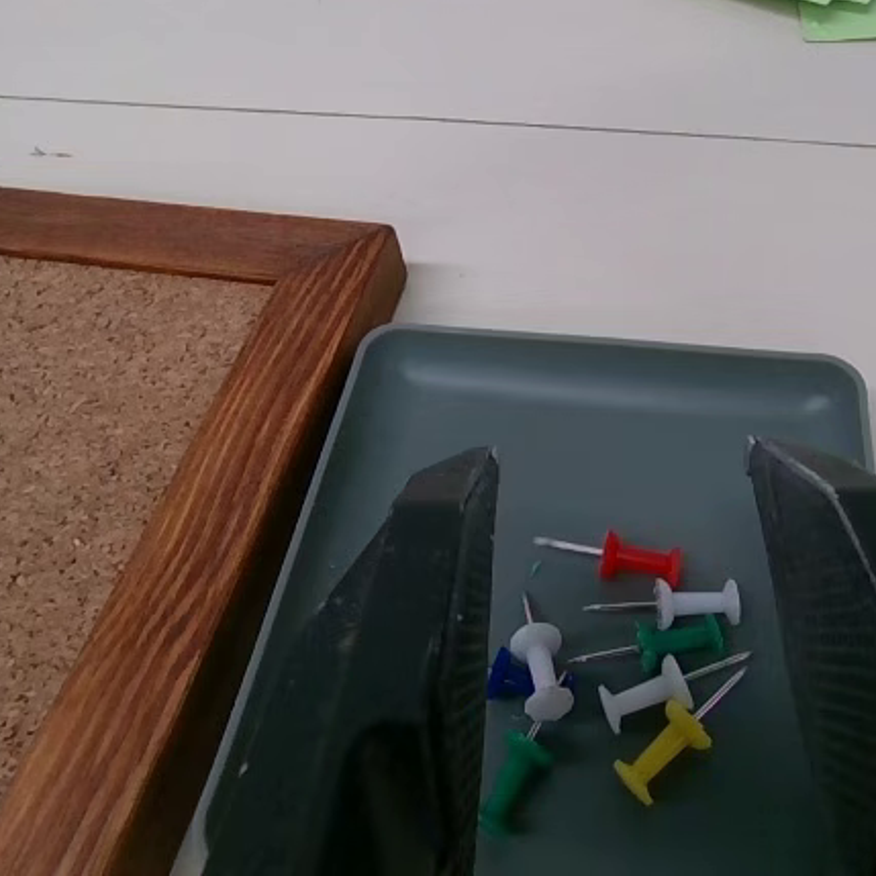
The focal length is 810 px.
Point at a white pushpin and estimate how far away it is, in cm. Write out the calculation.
Location: (538, 640)
Endpoints: (525, 594), (550, 718)
Size in pixels = √((550 - 525)² + (718 - 594)²) = 126 px
Actual size ≈ 2.1 cm
Distance = focal length × actual size / size in pixels = 810 × 2.1 / 126 = 13.5 cm
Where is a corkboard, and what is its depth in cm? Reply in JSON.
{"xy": [60, 380], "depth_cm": 14.9}
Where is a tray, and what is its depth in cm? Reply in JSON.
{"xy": [627, 415], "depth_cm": 15.8}
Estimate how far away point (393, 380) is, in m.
0.158
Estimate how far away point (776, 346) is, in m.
0.171
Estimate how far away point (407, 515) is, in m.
0.074
